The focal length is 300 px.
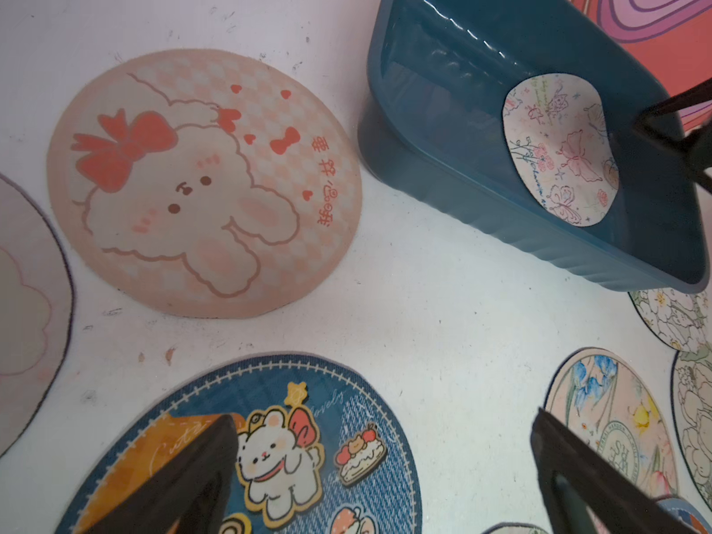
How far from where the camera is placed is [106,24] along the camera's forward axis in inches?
7.92

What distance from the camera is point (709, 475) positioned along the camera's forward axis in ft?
0.927

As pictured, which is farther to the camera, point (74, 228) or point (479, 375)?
point (479, 375)

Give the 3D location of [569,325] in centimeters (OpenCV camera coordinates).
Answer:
(20.6, 5.2, 27.1)

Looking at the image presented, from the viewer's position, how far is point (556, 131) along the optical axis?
326 mm

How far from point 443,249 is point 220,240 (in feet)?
0.543

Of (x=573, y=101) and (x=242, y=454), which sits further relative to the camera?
(x=573, y=101)

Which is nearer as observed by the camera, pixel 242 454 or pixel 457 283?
pixel 242 454

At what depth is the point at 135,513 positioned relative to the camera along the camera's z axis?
6.5 cm

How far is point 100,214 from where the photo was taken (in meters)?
0.175

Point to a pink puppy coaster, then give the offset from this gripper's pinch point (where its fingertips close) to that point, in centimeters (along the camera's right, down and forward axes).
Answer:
[204,185], offset (-10.2, -9.7, 10.0)

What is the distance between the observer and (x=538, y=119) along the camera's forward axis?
1.054ft

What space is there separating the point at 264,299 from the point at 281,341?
0.086 ft

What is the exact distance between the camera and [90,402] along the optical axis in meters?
0.156

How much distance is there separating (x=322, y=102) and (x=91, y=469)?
0.247 meters

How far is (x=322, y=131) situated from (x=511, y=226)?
163 mm

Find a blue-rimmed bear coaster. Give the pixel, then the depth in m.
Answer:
(275, 457), 0.173 m

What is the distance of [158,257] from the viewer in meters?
0.178

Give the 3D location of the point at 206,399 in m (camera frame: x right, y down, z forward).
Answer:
(-0.079, 0.067, 0.169)
